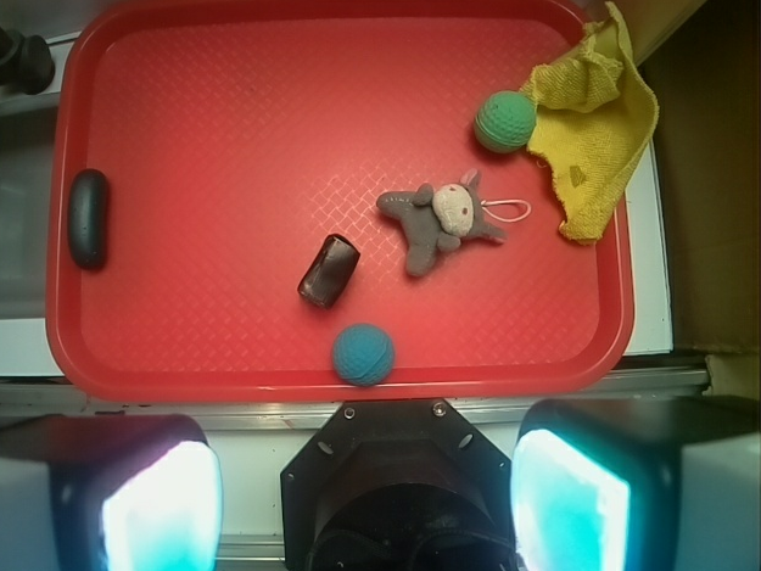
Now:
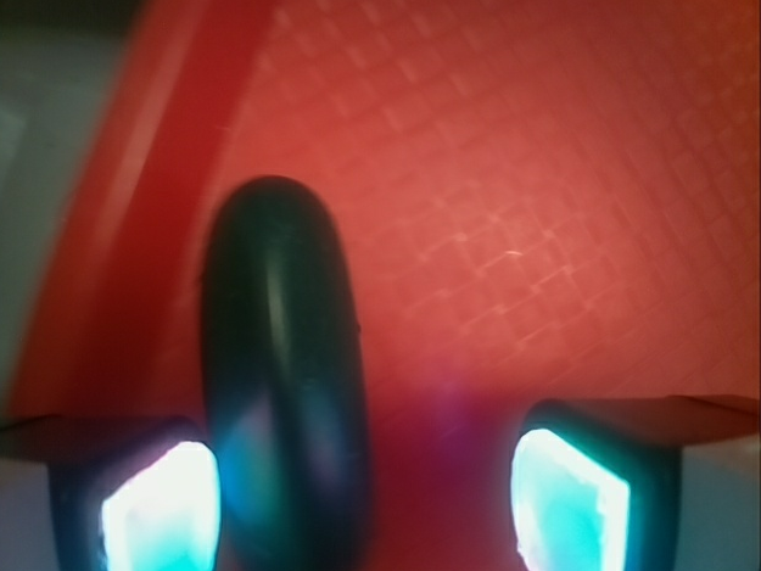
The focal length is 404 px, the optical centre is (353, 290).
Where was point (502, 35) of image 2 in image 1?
[166, 109]
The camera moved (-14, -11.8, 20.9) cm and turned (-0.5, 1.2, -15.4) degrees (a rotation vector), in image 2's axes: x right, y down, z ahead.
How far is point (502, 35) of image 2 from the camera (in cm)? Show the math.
Match in image 1: (166, 109)
Lens distortion: too large to triangulate
Depth ≈ 8.6 cm
